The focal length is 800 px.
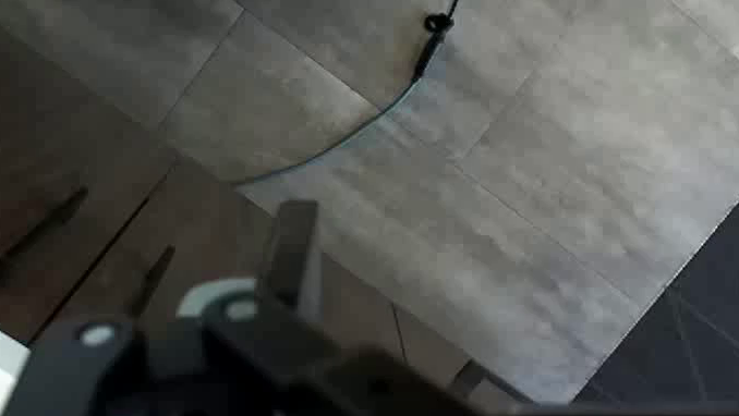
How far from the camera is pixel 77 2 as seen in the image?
1.292 meters

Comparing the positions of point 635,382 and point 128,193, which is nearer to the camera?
point 128,193

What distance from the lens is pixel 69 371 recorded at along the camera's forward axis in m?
0.103

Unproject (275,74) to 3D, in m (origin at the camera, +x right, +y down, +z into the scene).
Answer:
(-0.160, -0.228, 1.346)

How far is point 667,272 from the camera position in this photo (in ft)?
4.861

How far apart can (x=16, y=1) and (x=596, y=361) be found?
1200mm

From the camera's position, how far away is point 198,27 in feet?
4.320

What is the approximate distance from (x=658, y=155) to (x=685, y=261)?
8.33 inches

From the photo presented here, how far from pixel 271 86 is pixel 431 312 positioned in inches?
19.75

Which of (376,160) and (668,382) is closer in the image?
(376,160)

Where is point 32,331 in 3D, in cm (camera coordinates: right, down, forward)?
(-25.6, 9.3, 62.3)

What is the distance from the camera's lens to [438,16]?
4.319 ft

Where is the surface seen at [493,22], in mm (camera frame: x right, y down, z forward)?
(211, -318, 1341)

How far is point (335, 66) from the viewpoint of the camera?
134.9 cm

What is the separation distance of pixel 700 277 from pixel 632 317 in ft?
0.471

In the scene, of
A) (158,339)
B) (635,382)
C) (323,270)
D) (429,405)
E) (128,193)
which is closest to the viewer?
(429,405)

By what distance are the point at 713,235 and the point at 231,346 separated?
4.921ft

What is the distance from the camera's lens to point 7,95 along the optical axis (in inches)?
40.93

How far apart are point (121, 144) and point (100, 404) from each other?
44.93 inches

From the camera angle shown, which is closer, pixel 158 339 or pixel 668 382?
pixel 158 339

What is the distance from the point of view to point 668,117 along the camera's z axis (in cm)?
140.2

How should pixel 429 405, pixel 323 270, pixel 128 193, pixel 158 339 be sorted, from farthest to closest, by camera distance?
pixel 323 270
pixel 128 193
pixel 158 339
pixel 429 405

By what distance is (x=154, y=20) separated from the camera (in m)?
1.308
